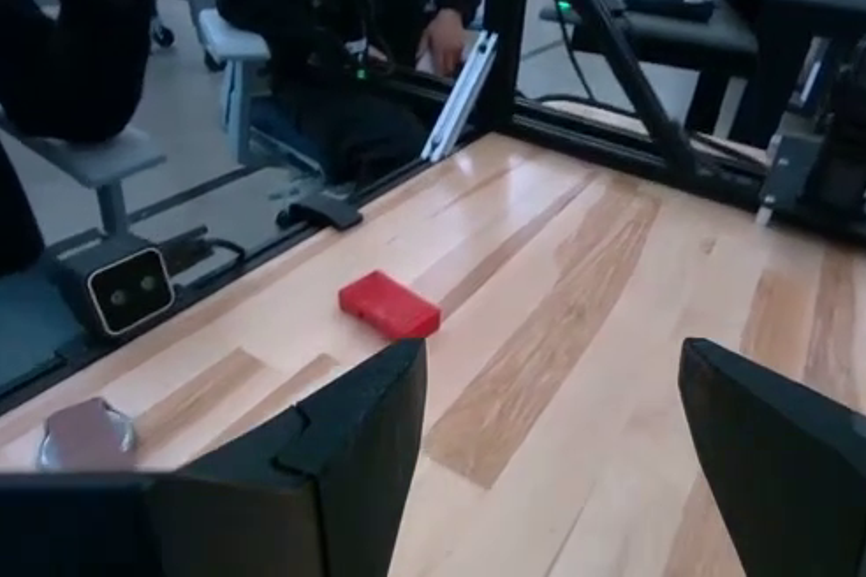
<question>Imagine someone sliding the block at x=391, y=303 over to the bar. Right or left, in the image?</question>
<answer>left</answer>
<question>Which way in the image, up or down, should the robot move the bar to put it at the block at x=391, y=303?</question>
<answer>up</answer>
